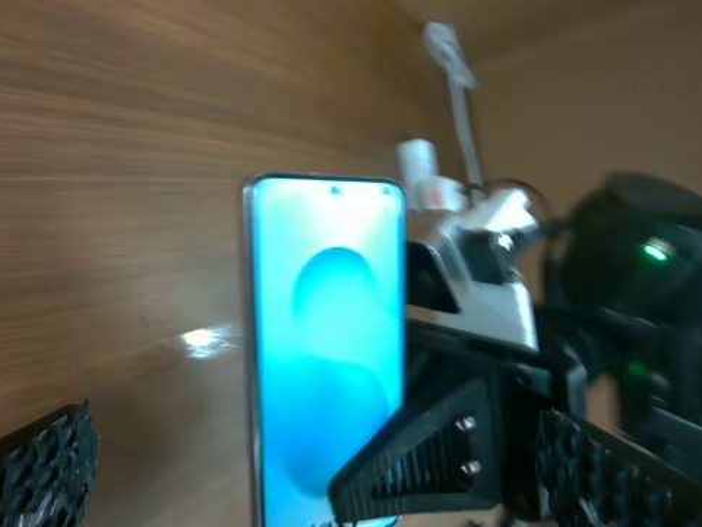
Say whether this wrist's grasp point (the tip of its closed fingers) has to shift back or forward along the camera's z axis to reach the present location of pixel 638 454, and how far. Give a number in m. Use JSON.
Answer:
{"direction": "back", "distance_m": 0.019}

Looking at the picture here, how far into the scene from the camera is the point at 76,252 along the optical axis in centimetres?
23.3

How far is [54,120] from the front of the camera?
232 millimetres

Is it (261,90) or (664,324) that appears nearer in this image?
(664,324)

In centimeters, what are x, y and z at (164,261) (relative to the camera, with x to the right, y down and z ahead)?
(-11.2, -0.1, 27.9)

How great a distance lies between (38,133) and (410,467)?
23.1 centimetres

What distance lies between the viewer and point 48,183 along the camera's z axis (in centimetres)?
22.6

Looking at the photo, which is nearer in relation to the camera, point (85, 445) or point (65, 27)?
point (85, 445)

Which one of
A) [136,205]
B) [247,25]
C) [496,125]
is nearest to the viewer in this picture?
[136,205]

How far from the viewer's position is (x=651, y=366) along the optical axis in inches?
9.61

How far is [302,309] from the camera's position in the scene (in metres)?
0.160

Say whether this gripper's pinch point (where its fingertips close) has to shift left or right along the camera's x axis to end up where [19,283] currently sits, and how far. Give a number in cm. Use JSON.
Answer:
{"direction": "left", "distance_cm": 14.6}

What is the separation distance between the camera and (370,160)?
534 millimetres

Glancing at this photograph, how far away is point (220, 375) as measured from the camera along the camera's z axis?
0.302 meters

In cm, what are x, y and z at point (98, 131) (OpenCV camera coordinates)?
(-13.9, -7.3, 25.3)

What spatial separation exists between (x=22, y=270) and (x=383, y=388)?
0.172m

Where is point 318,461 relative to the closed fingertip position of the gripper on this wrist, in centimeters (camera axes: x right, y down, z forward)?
(-0.6, 3.8, 7.7)

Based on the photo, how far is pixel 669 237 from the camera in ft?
0.698

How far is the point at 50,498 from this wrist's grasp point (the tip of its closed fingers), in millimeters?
49

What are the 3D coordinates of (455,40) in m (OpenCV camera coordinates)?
(0.181, -0.389, 0.835)

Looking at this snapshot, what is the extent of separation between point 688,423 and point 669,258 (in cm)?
8.6

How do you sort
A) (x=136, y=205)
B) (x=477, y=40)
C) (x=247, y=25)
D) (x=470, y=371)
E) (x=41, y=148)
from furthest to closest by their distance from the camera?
1. (x=477, y=40)
2. (x=247, y=25)
3. (x=136, y=205)
4. (x=41, y=148)
5. (x=470, y=371)

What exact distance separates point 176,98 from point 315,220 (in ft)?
0.664

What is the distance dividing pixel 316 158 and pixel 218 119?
0.121 metres

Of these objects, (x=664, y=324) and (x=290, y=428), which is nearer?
(x=290, y=428)

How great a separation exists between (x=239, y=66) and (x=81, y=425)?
0.333 m

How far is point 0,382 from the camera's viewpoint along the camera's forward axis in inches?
7.70
